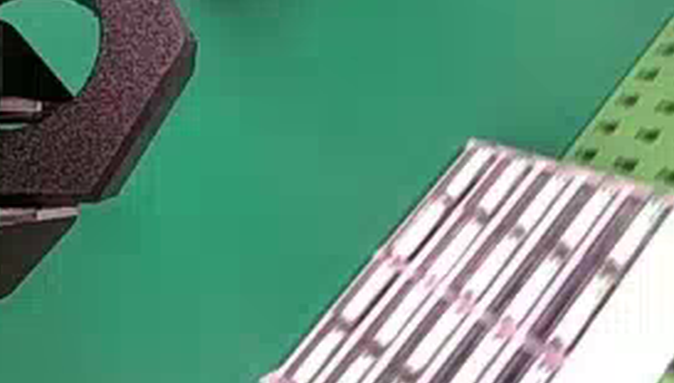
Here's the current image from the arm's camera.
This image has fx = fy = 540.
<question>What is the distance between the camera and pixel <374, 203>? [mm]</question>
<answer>549 mm</answer>
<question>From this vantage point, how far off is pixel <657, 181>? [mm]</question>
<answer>630 mm</answer>
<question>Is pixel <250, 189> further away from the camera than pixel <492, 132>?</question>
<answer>no</answer>
